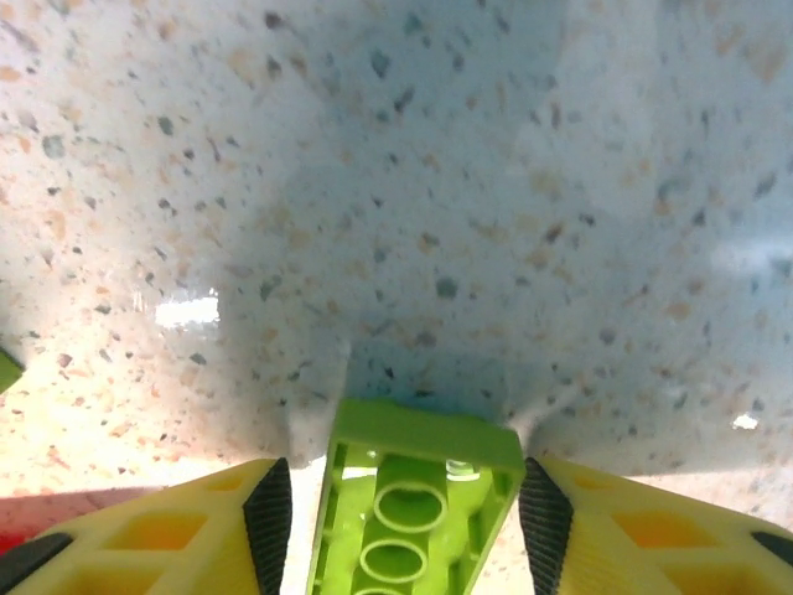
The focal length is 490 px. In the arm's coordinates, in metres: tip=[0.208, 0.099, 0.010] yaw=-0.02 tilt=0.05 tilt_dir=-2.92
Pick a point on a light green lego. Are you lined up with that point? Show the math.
Light green lego: pixel (415, 508)
Spot straight below the gripper: (405, 482)
Gap right in the image: about 0.003 m
Gap up in the image: about 0.001 m
Image right, in the arm's axes = (cos(yaw), sin(yaw)) = (cos(-0.02), sin(-0.02)) = (1.000, -0.020)
Image up, in the arm's axes = (-sin(yaw), cos(yaw)) = (0.020, 1.000)
Move = gap right * image right + gap up * image up = 0.003 * (1.000, -0.020) + 0.001 * (0.020, 1.000) = (0.003, 0.001) m
Goal = tip + move = (0.208, 0.099) + (0.003, 0.001) = (0.211, 0.100) m
Length of the move = sqrt(0.003^2 + 0.001^2) = 0.003 m
Lined up (within 0.02 m)? 0.003 < 0.02, so yes
